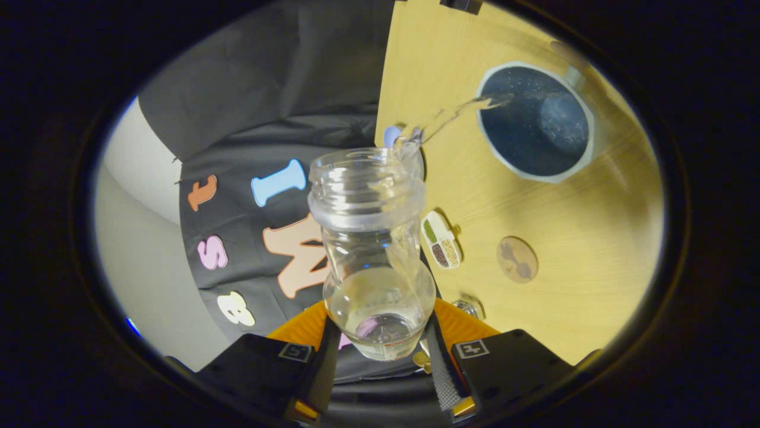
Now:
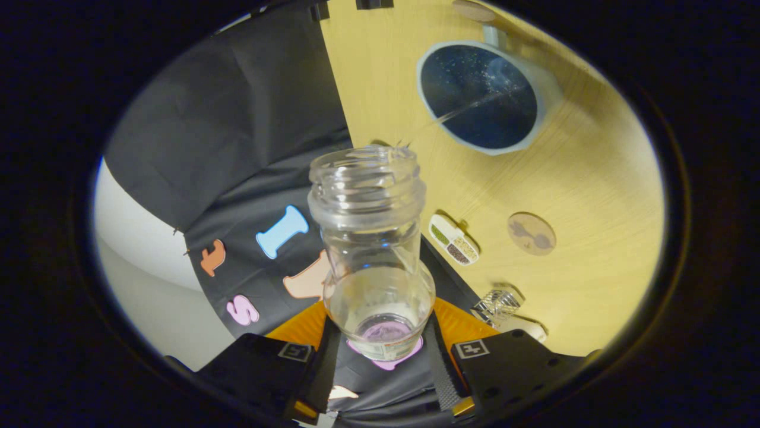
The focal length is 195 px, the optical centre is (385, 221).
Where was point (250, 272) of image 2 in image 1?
[233, 215]
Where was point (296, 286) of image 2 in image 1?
[274, 240]
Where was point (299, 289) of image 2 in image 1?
[276, 243]
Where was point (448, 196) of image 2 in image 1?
[452, 198]
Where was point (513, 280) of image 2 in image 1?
[482, 297]
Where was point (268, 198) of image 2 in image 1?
[276, 147]
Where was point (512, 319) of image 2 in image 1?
hidden
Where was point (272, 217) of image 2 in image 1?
[274, 166]
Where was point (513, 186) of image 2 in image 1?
[519, 210]
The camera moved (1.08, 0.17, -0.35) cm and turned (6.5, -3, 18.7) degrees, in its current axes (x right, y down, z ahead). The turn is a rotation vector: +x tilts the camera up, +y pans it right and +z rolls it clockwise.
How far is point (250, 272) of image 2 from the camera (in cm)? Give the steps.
In image 1: (233, 215)
Lens distortion: too large to triangulate
Depth by eye ≈ 83.0 cm
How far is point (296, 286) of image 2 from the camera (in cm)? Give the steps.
In image 1: (274, 240)
Lens distortion: too large to triangulate
Depth by eye ≈ 77.0 cm
